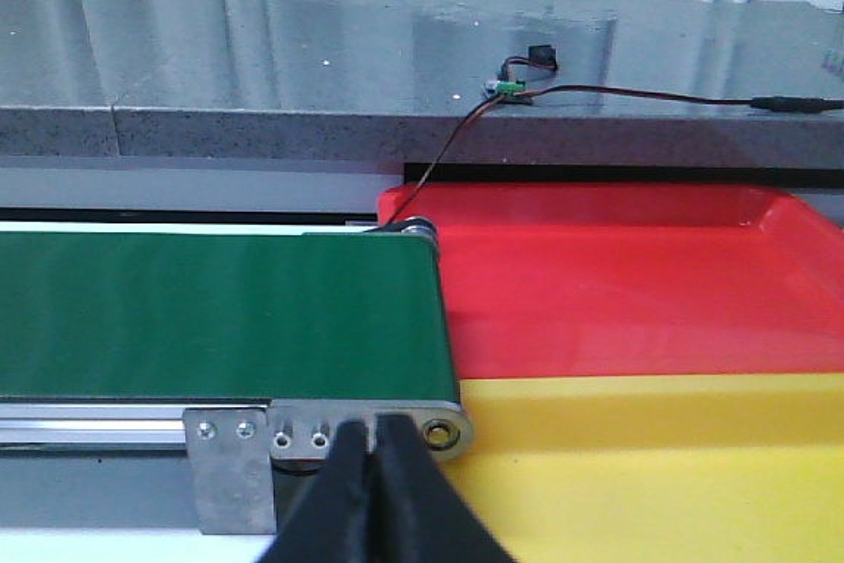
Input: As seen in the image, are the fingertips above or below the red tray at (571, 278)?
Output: Below
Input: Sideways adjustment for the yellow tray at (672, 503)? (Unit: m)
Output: 0.133 m right
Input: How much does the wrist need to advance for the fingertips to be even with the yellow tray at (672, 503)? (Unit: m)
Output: 0.177 m
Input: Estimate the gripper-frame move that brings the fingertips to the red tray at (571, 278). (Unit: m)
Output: 0.139 m right / 0.113 m down / 0.390 m forward
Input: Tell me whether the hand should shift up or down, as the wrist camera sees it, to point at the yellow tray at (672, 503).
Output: Down
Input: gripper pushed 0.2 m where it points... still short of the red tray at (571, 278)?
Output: Yes
